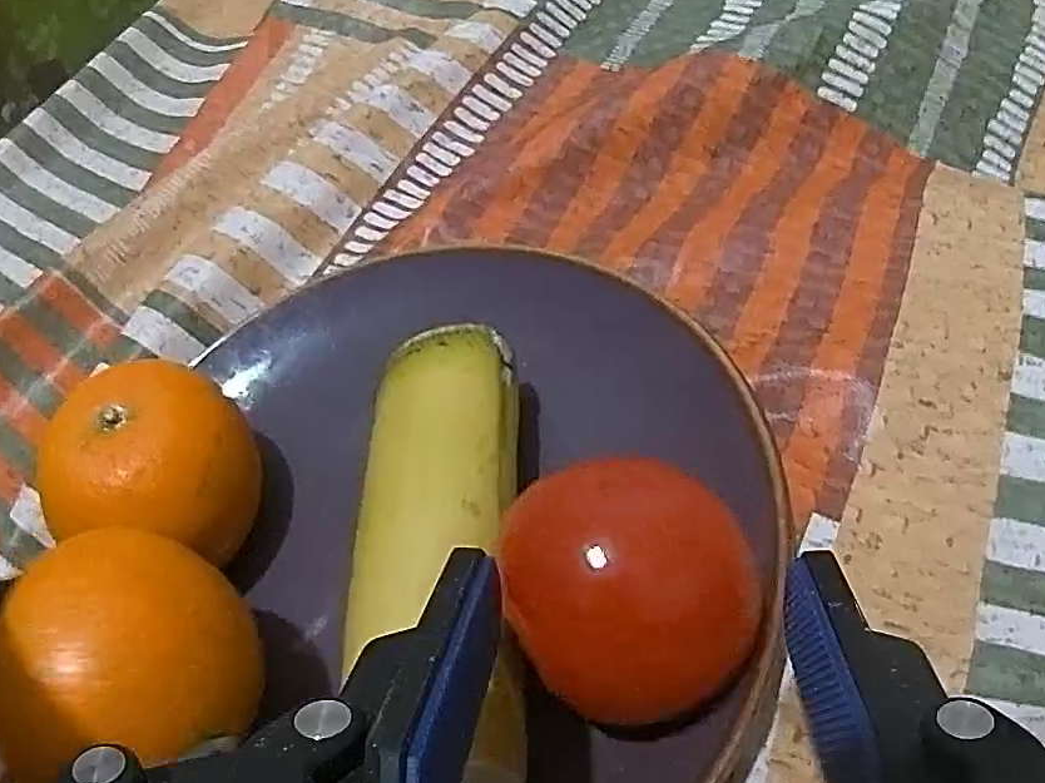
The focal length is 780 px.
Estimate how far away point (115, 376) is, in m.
0.168
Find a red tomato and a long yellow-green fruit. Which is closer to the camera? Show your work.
Red tomato: pixel (628, 575), depth ≈ 11.8 cm
Long yellow-green fruit: pixel (446, 406), depth ≈ 16.5 cm
Comparison: 11.8 < 16.5
Answer: red tomato
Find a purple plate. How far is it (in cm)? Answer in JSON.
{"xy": [620, 372], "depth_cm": 18.8}
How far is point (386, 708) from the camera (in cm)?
7.8
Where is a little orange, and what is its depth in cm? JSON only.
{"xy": [147, 445], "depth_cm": 15.6}
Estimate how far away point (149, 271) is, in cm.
27.1
